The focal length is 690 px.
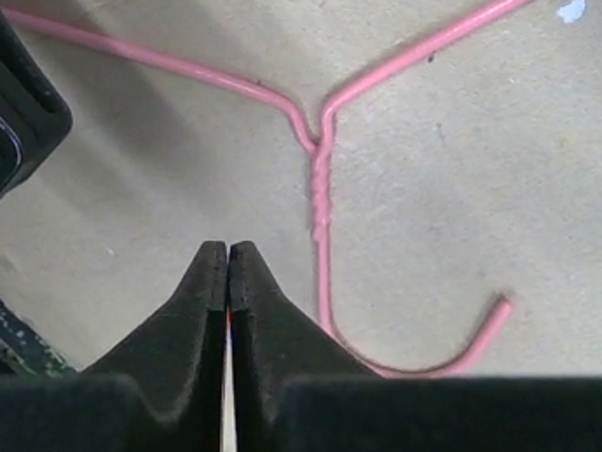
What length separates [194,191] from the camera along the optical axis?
22.9 cm

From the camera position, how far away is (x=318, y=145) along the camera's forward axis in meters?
0.211

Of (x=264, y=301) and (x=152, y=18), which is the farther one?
(x=152, y=18)

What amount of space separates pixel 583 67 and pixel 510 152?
3.0 cm

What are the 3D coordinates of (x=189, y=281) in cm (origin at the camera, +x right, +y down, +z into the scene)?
(-1.9, 0.9, 11.6)

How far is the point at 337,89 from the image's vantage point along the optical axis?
0.200 metres

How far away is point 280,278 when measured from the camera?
0.791 feet

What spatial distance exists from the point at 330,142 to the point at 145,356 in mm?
134

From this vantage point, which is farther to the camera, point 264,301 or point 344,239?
point 344,239

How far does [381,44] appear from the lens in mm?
191

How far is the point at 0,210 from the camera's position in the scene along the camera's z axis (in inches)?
9.88

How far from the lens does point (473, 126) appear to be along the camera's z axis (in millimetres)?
198

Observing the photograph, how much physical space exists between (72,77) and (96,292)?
0.290ft

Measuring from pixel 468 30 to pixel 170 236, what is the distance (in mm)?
121

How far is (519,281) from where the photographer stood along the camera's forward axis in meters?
0.223

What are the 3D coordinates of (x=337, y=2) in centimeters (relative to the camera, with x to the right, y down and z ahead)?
(1.0, -6.1, 18.7)

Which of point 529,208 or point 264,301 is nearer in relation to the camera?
point 264,301

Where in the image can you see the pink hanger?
(321,154)
